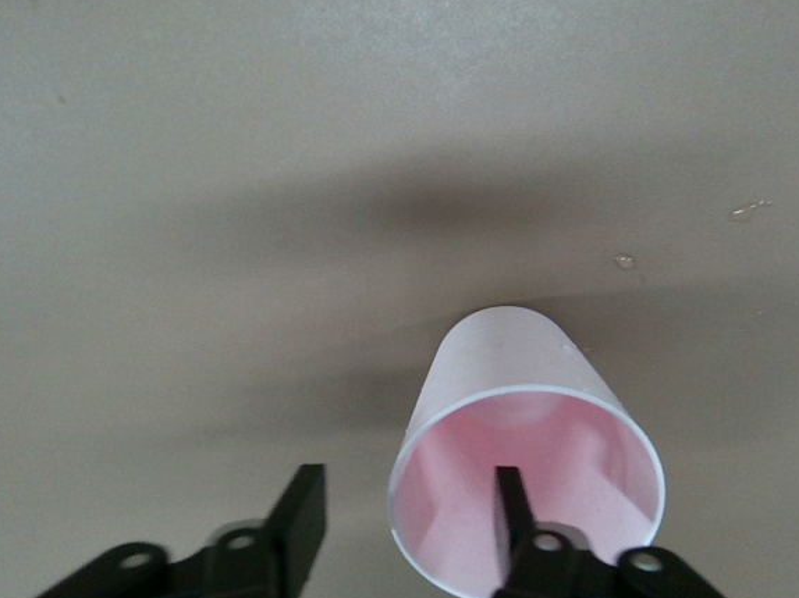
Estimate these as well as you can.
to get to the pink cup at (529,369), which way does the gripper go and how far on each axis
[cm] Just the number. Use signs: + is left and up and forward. -3.4, 4.3, -1.6
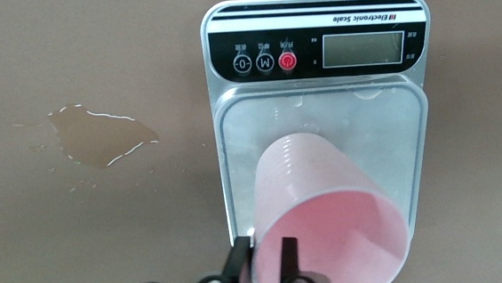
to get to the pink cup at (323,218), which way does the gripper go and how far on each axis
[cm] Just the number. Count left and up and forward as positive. -3.3, 0.4, 4.5
